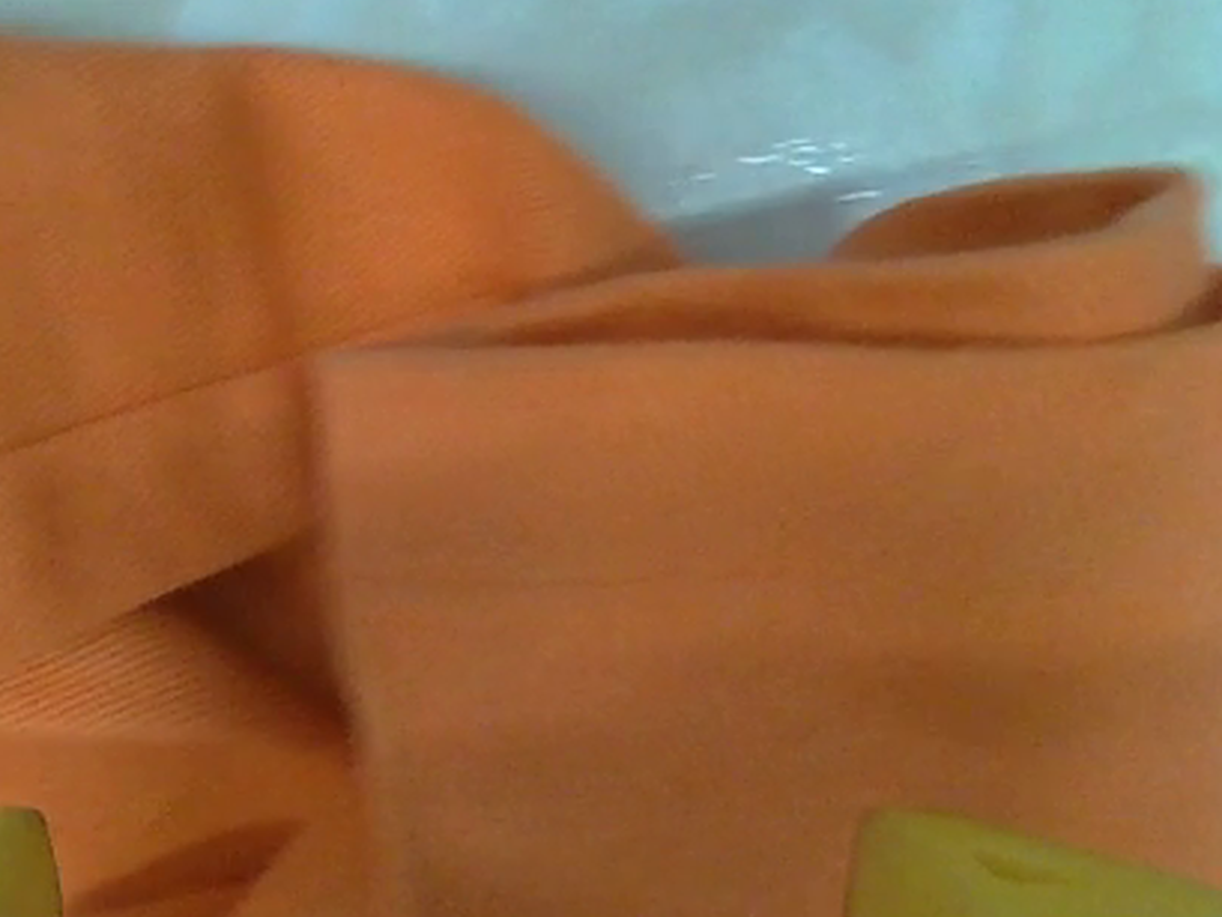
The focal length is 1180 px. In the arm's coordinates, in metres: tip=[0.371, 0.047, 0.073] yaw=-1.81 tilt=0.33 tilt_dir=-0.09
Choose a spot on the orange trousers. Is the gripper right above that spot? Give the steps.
Orange trousers: pixel (210, 455)
Where the gripper would land: (465, 735)
Gap right in the picture ≈ -0.030 m
Gap up in the picture ≈ 0.026 m
Picture right, in the arm's axes = (cos(yaw), sin(yaw)) = (cos(-1.81), sin(-1.81)) = (-0.237, -0.972)
Picture up, in the arm's axes = (-sin(yaw), cos(yaw)) = (0.972, -0.237)
Move = gap right × picture right + gap up × picture up = -0.030 × (-0.237, -0.972) + 0.026 × (0.972, -0.237) = (0.032, 0.023) m
Goal = tip + move = (0.371, 0.047) + (0.032, 0.023) = (0.403, 0.070) m
Length of the move = √(0.032² + 0.023²) = 0.039 m
Lined up (within 0.02 m)? 0.039 ≥ 0.02, so no
